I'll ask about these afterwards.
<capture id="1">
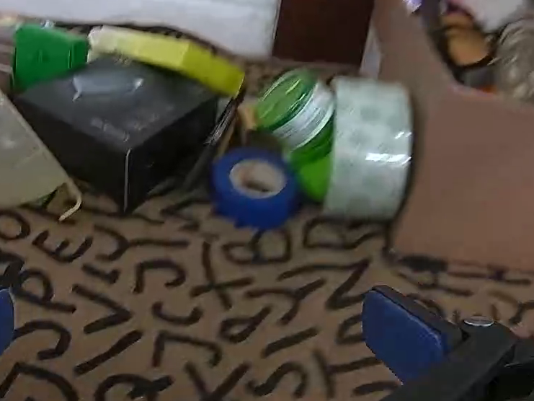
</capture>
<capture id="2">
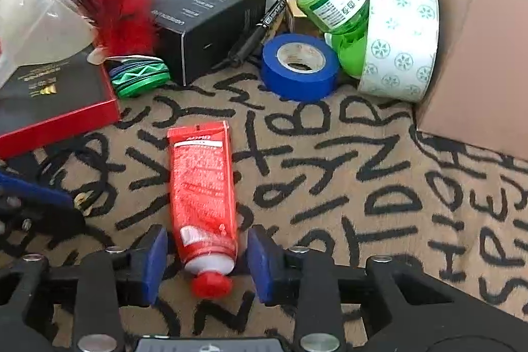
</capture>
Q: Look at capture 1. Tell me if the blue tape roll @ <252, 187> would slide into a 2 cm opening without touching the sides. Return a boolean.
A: False
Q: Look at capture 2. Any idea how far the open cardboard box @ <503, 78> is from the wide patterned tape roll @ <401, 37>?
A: 7.3 cm.
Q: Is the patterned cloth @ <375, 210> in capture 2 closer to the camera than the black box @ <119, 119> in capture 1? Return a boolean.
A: True
